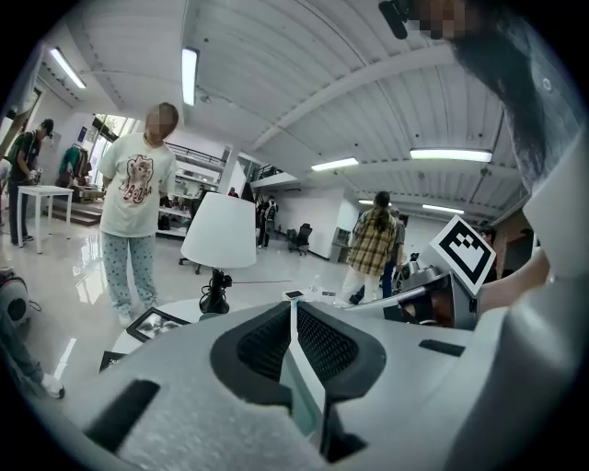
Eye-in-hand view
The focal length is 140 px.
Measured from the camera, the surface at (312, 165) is 386 centimetres away.
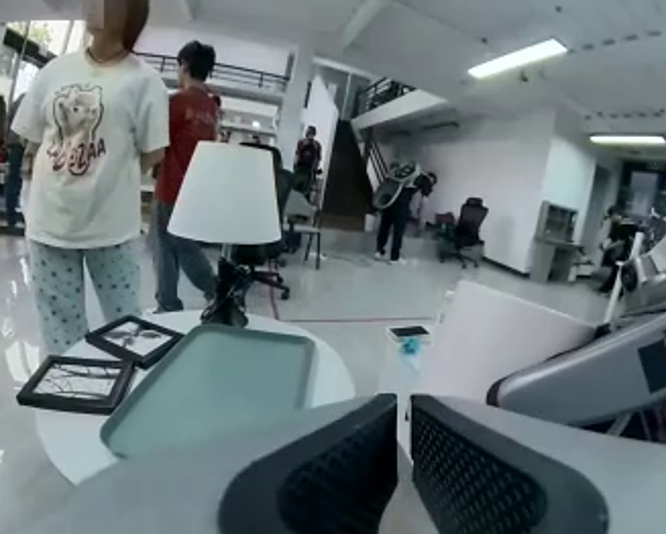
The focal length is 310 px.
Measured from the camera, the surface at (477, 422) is 8 centimetres away.
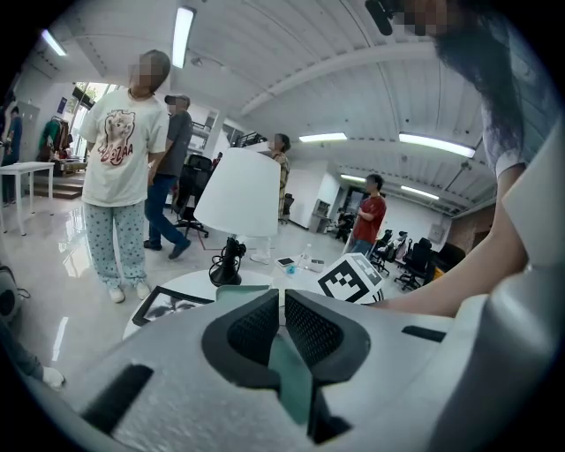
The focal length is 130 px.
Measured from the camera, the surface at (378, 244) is 351 centimetres away.
